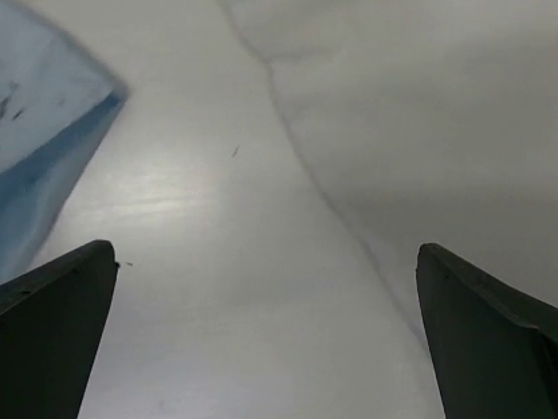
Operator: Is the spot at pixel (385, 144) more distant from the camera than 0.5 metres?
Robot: No.
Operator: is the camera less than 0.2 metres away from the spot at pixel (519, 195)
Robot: No.
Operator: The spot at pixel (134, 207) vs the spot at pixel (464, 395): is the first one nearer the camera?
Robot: No.
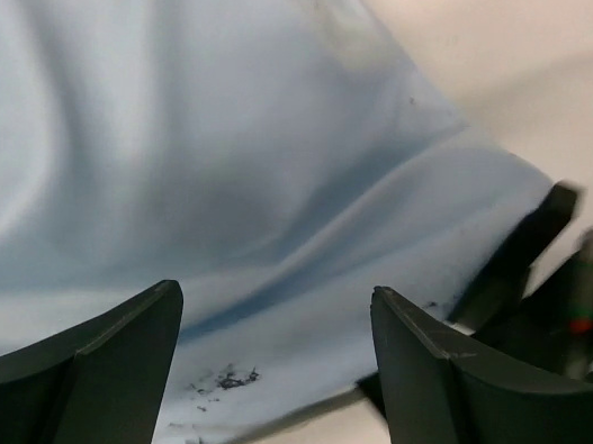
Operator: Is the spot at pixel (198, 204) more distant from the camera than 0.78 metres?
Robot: No.
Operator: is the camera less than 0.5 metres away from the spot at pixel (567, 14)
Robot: Yes.
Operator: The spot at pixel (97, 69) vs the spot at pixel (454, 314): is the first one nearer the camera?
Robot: No.
